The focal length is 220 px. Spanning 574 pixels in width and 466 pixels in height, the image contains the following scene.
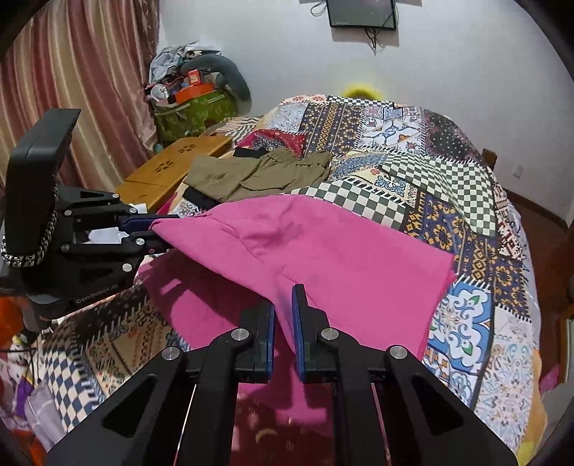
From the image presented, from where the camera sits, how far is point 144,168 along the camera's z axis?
745 mm

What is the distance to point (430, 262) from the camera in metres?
0.205

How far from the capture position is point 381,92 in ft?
3.510

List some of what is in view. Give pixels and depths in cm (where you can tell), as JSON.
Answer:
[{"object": "green bag", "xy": [193, 111], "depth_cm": 126.8}, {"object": "curtain", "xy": [71, 90]}, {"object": "pants", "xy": [323, 251], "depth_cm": 21.0}]

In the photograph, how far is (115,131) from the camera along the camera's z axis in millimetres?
1170

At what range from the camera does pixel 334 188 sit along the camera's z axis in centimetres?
30.9

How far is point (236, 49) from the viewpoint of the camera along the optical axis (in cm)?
120.0

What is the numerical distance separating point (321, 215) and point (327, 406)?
0.189m

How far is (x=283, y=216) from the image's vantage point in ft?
0.769

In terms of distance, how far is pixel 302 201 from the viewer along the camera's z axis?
0.833 ft

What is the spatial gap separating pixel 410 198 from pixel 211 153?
65.4cm

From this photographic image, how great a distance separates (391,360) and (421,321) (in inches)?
4.74

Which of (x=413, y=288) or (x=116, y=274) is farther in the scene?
(x=413, y=288)

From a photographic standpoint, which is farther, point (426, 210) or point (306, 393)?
point (426, 210)

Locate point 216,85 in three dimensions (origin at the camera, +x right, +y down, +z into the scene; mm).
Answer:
(-480, -1124, 1313)

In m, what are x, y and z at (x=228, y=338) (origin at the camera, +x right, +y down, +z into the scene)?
(-0.020, 0.039, 0.078)

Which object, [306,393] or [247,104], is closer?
[306,393]

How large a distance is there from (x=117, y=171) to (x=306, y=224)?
168.5cm
